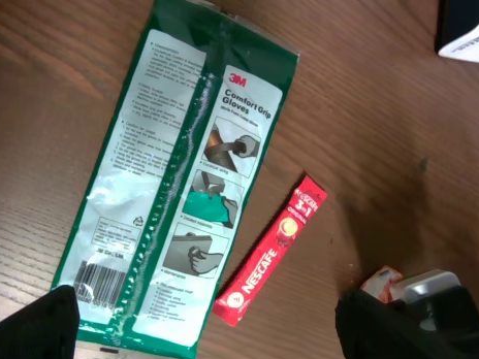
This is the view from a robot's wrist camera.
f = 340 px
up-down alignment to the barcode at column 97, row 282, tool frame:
down by 115 mm
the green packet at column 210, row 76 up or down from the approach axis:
up
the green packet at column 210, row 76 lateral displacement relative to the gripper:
right by 4 mm
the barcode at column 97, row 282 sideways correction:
left by 86 mm
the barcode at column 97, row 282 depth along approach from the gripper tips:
136 mm
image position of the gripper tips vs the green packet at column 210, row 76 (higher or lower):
lower
